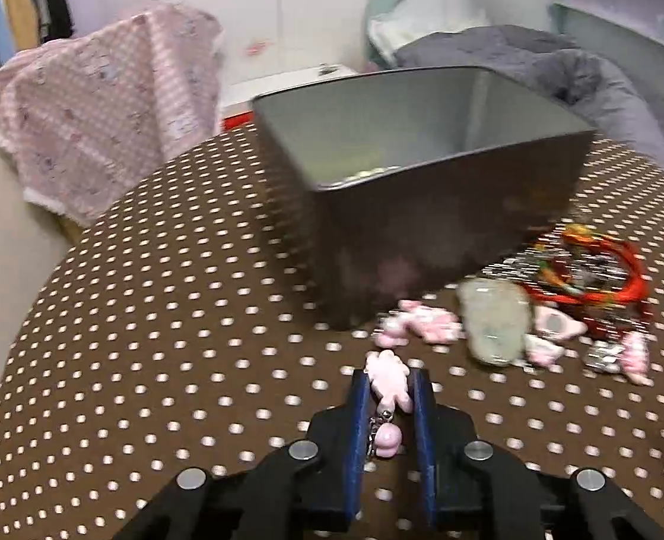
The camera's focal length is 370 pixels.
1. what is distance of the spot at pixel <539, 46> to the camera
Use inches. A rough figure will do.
Around 44 in.
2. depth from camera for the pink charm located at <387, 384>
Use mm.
Around 119 mm.
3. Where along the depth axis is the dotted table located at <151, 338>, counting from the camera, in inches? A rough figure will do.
Around 6 in.
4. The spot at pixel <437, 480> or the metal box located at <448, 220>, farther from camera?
The metal box located at <448, 220>.
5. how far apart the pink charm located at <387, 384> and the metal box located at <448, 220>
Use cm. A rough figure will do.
Around 6 cm.
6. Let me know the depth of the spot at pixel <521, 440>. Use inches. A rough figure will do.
Around 4 in.
